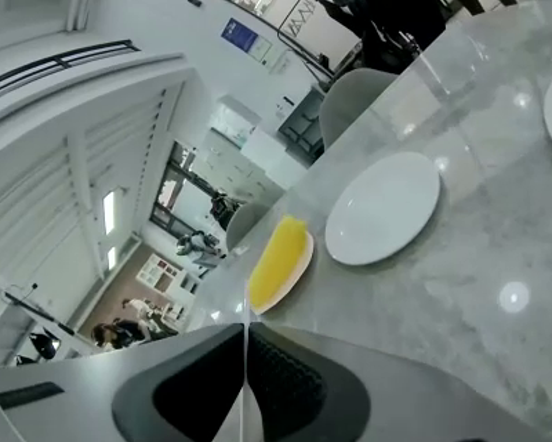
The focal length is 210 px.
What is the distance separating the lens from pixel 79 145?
1.571m

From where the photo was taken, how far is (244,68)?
8.360 feet

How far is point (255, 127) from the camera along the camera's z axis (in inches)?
106.25

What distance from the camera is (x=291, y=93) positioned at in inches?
105.15

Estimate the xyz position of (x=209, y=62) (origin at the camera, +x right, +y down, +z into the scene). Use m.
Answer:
(-0.930, -2.345, 2.551)

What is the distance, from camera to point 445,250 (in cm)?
14.5

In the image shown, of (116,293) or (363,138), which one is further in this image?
(116,293)

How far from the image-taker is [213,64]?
255.9cm

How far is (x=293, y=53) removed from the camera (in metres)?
2.313

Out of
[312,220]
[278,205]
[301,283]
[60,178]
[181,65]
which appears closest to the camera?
[301,283]

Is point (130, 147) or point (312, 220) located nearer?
point (312, 220)

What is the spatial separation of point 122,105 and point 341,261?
273.0 centimetres

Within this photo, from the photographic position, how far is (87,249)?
3199mm

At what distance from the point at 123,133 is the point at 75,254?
2.471m

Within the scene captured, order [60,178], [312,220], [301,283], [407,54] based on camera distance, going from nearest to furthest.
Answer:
[301,283] → [312,220] → [407,54] → [60,178]

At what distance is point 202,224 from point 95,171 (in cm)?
300.8

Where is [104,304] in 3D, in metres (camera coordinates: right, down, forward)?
(-3.756, 1.882, 3.549)

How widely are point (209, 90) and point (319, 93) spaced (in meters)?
1.675

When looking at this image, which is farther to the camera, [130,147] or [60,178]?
[130,147]

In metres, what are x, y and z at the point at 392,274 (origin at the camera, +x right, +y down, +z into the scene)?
(0.105, 0.047, 0.176)

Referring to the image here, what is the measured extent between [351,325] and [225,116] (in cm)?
316.3

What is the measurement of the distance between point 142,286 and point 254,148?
3.986m

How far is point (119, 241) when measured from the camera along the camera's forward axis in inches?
167.69
